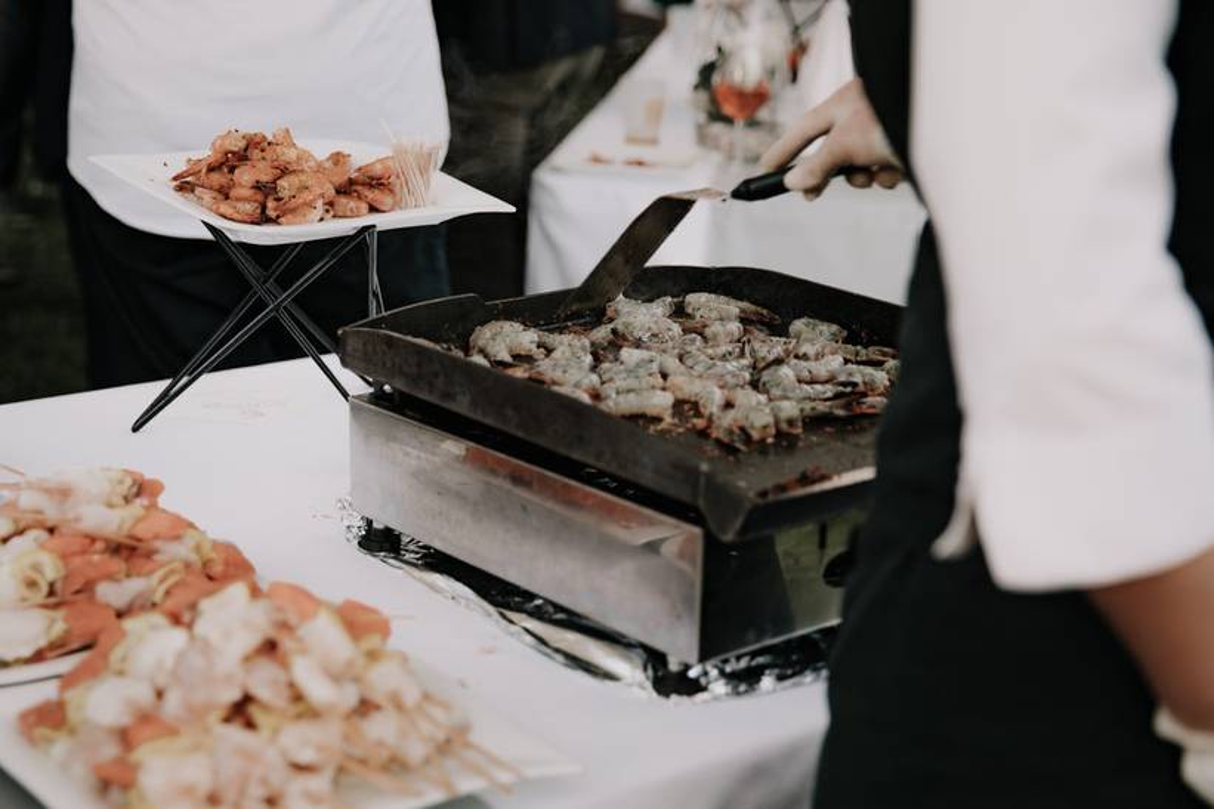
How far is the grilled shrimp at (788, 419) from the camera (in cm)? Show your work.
Opposite edges: (785, 399), (785, 434)
True span: about 2.7 cm
Span in pixels = 434 - 399 = 35 px
Focal length: about 2830 px
Distance = focal length * true span / span in pixels = 2830 * 2.7 / 35 = 218.3 cm
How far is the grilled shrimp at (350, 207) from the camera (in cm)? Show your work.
Opposite edges: (331, 208), (369, 207)
True span: about 3.5 cm
Span in pixels = sqrt((369 - 331)^2 + (208 - 207)^2) = 38 px
Distance = focal length * true span / span in pixels = 2830 * 3.5 / 38 = 260.7 cm
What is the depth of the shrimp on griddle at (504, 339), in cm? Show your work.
Opposite edges: (468, 342), (539, 342)
True span: about 5.9 cm
Span in pixels = 539 - 468 = 71 px
Distance = focal length * true span / span in pixels = 2830 * 5.9 / 71 = 235.2 cm
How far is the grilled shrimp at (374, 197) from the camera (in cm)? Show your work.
Opposite edges: (350, 194), (398, 198)
True span: about 4.4 cm
Span in pixels = sqrt((398 - 350)^2 + (198 - 194)^2) = 48 px
Distance = focal length * true span / span in pixels = 2830 * 4.4 / 48 = 259.4 cm
